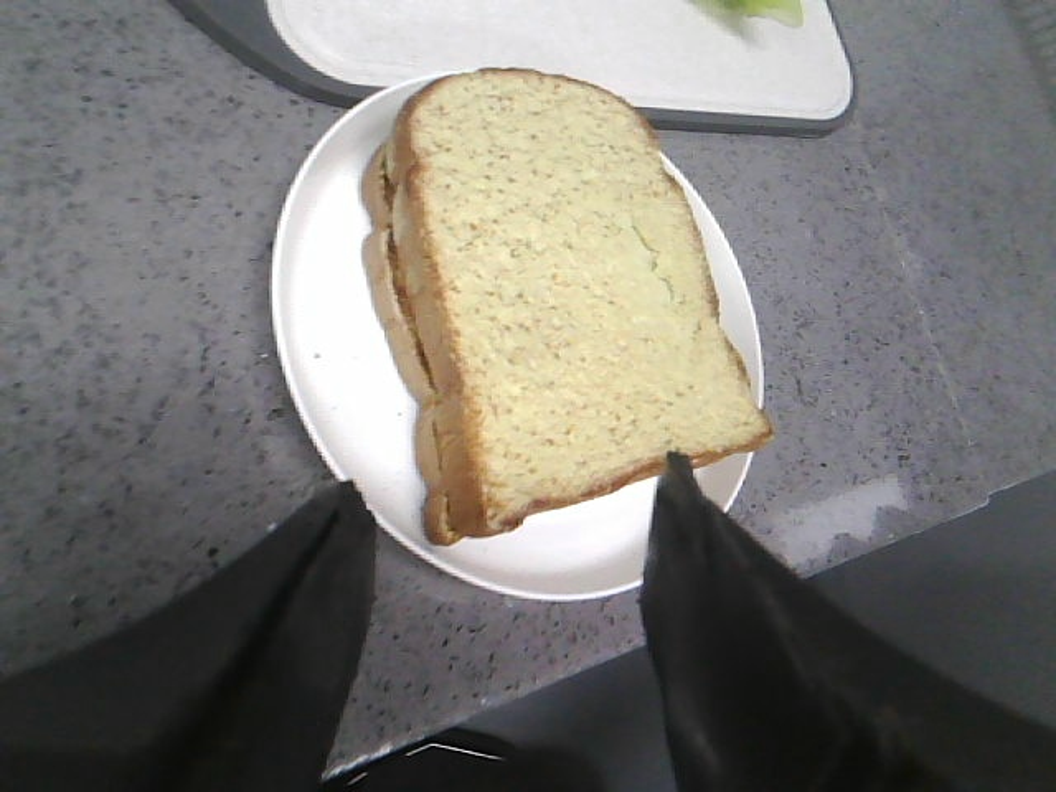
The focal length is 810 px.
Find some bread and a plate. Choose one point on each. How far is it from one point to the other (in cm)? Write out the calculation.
Bread: pixel (540, 281), depth ~ 24.7 cm
Plate: pixel (581, 551), depth ~ 26.3 cm
Offset in the image plane ~ 8.8 cm
Depth offset = 26.3 - 24.7 = 1.6 cm
Total distance = sqrt(offset in the image plane**2 + depth offset**2) = sqrt(8.8**2 + 1.6**2) = 8.9 cm
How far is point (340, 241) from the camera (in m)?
0.26
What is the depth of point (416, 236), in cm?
23.4
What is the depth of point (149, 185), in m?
0.24
